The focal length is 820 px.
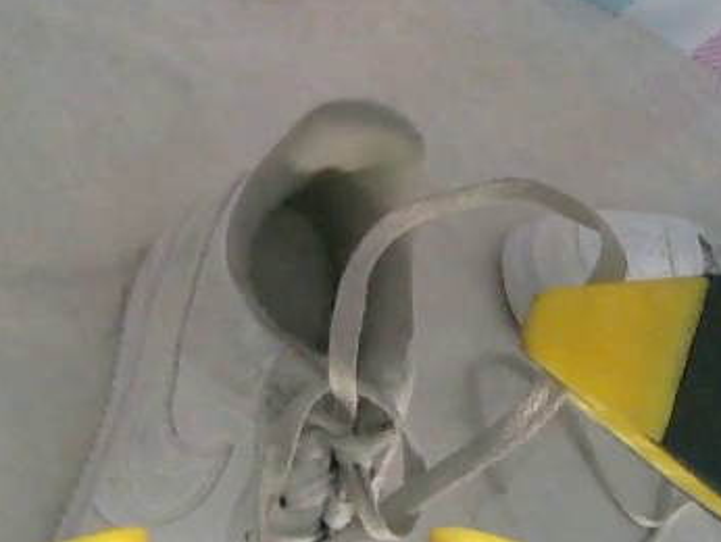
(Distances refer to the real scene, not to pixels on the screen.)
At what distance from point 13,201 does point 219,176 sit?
3.81 inches

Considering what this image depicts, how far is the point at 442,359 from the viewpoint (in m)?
0.406

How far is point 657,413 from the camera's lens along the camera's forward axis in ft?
0.555

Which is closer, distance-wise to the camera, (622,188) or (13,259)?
(13,259)

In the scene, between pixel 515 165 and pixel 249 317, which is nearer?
pixel 249 317

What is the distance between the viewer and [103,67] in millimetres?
360

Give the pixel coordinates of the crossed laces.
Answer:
(338, 480)

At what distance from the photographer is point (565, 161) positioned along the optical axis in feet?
1.774

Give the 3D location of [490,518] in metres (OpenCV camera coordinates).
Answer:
(0.059, 0.113, 0.382)

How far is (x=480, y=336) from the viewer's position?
0.429 meters

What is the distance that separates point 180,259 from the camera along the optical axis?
0.934 ft

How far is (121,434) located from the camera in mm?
256

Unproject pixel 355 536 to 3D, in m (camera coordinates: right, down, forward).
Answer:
(-0.002, 0.072, 0.222)

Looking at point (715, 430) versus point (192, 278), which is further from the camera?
point (192, 278)

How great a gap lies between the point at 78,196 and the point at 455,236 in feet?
0.676

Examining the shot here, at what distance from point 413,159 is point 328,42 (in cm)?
20.4

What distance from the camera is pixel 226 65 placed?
0.404m

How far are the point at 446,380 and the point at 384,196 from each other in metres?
0.146
